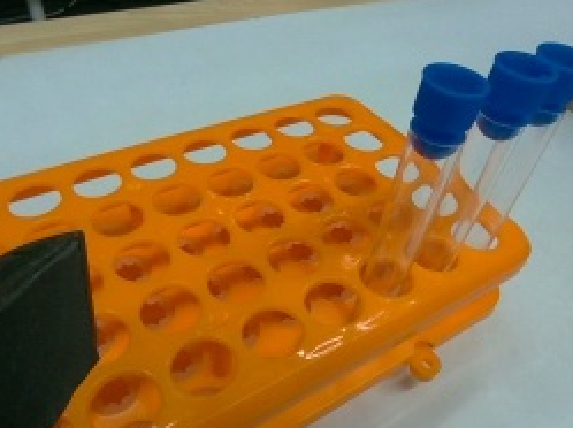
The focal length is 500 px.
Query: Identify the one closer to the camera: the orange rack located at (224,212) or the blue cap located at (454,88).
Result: blue cap
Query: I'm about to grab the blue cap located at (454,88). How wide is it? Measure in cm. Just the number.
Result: 1.4
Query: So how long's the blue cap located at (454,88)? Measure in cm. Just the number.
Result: 2.3
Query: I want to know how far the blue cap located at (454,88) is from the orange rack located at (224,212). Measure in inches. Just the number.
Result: 3.7
